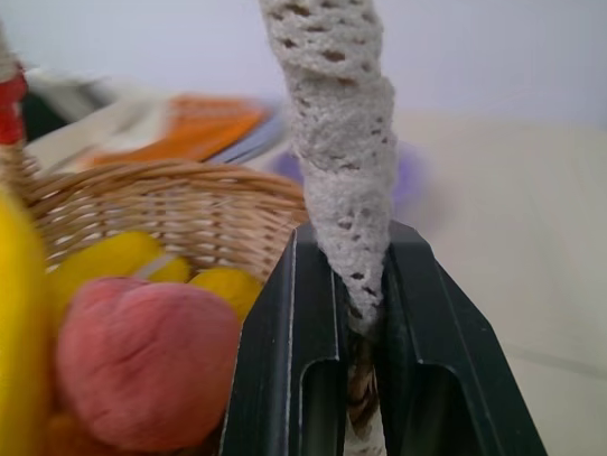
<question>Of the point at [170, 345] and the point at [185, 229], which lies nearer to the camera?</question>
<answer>The point at [170, 345].</answer>
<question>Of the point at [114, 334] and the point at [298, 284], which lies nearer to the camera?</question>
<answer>The point at [298, 284].</answer>
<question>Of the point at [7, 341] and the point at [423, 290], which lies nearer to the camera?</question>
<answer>The point at [423, 290].</answer>
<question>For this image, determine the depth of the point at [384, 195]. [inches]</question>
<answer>2.6 inches.</answer>
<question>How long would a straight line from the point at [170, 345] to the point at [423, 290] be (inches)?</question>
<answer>4.1 inches.</answer>
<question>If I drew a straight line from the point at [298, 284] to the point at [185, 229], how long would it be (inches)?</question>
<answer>7.6 inches.</answer>
